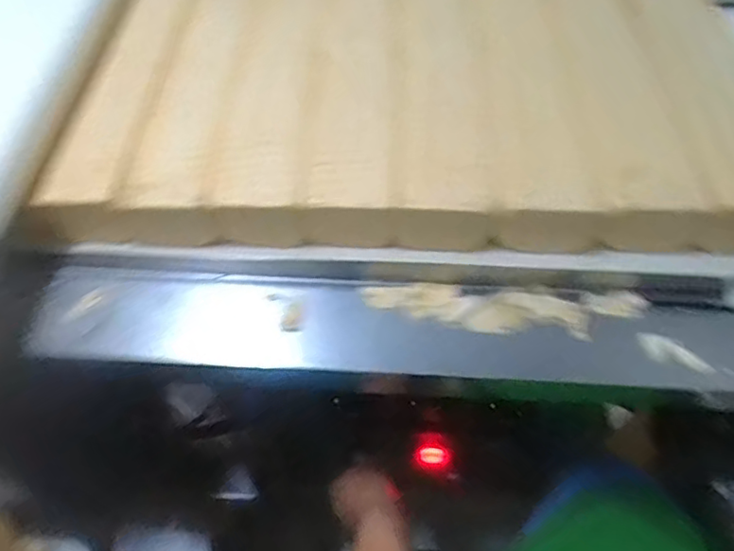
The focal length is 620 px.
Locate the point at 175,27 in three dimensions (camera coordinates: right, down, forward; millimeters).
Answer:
(-203, -262, 623)

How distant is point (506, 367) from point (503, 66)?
0.931 ft

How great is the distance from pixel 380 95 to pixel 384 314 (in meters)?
0.207

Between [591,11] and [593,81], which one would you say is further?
[591,11]

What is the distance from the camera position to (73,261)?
1.593 feet

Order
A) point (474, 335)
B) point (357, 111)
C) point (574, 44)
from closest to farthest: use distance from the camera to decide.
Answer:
point (474, 335), point (357, 111), point (574, 44)

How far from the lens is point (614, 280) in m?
0.491

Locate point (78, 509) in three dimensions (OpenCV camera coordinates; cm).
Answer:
(-44.0, 35.2, 93.9)

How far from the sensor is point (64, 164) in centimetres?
50.4

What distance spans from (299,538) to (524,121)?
2.523 ft

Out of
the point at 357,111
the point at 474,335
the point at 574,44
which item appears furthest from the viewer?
the point at 574,44

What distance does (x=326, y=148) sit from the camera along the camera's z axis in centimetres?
51.6

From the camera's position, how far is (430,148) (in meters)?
0.521

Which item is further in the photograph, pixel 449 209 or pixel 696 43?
pixel 696 43

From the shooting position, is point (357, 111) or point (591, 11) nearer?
point (357, 111)

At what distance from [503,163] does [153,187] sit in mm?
289

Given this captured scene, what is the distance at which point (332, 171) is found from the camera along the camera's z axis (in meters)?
0.499

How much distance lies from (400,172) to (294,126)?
0.106 meters

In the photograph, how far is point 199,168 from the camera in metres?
0.511

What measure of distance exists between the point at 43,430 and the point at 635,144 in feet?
2.891

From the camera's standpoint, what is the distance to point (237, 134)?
53.3 cm

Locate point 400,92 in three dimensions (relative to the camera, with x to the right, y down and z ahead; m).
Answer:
(0.030, -0.169, 0.565)

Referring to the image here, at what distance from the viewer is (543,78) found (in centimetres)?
57.8
